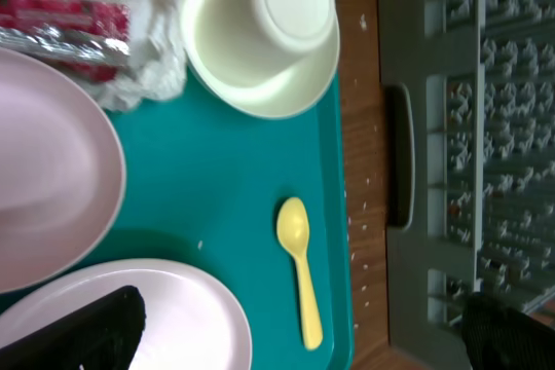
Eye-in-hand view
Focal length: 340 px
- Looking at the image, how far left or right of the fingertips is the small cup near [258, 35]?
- Looks like 25 millimetres left.
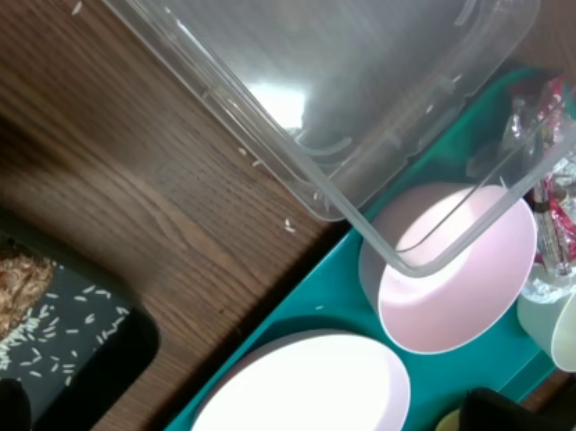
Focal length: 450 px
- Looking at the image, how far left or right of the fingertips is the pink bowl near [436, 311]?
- Looks like 141 millimetres right.
